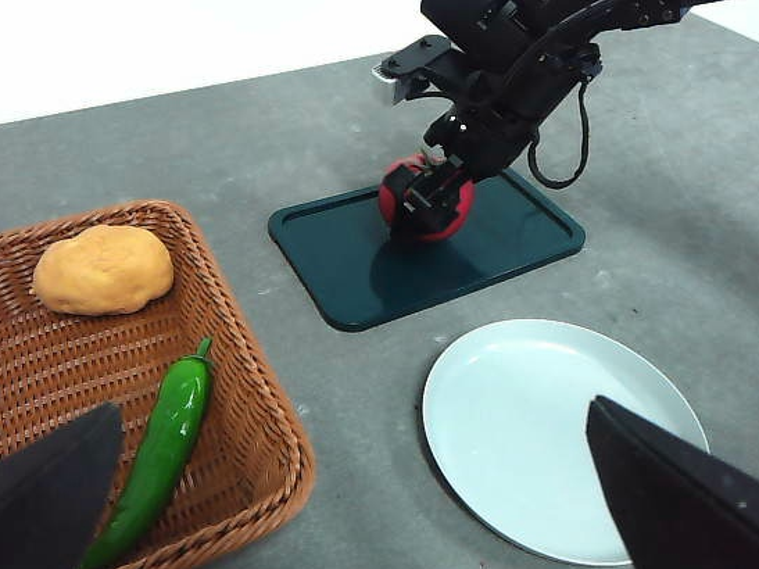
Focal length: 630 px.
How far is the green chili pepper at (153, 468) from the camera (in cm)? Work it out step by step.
Physical size ≈ 15.0 cm
Opposite edges: (111, 564), (211, 338)
Apparent size = √((211 − 111)² + (564 − 338)²) = 247 px
Depth = focal length × physical size ÷ apparent size = 630 × 15.0 ÷ 247 = 38.3 cm
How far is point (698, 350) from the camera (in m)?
0.498
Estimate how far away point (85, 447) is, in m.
0.107
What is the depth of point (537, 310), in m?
0.523
